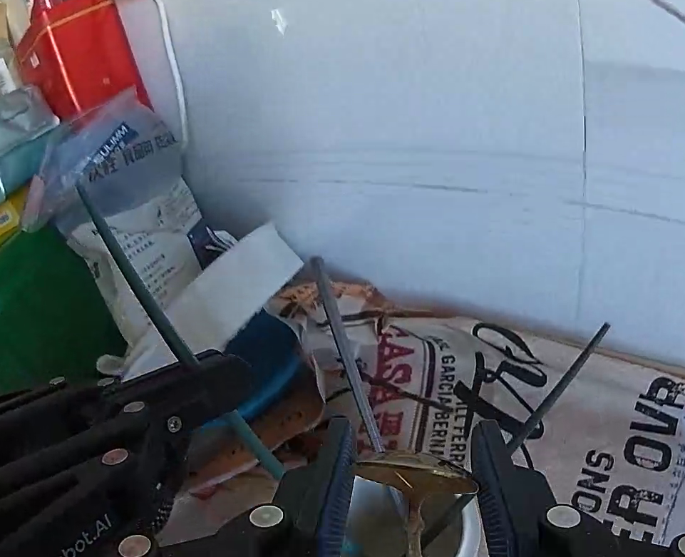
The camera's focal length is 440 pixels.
Query: Which object has the greater depth, the brass spoon at [413, 477] or the green box at [28, 310]?
Result: the green box
Query: Judging by depth only, is the point at [673, 208] nearer to the viewer than the point at [164, 38]? Yes or no?
Result: yes
Query: What is the distance between the camera and the point at [557, 543]?
Result: 0.060 m
Query: Estimate depth: the point at [140, 140].
Result: 0.355 m
